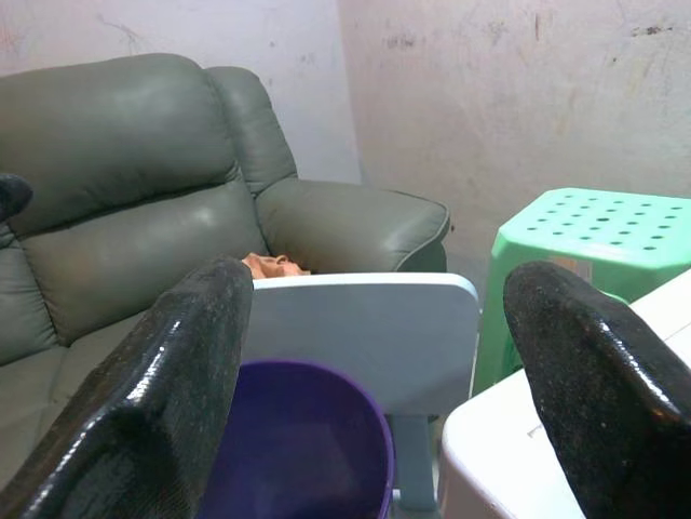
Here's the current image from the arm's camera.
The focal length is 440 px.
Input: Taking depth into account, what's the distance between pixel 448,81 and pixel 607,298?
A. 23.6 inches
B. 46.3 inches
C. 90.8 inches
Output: B. 46.3 inches
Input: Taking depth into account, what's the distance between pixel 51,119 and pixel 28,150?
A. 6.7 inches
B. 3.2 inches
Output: B. 3.2 inches
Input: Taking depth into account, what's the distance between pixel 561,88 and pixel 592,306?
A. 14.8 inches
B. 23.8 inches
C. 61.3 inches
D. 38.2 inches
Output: D. 38.2 inches
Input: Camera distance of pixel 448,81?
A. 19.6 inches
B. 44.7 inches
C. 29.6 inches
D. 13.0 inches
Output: B. 44.7 inches
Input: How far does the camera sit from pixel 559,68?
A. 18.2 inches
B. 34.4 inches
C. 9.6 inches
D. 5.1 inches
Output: B. 34.4 inches
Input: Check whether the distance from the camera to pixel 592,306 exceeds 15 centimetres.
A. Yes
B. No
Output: B. No
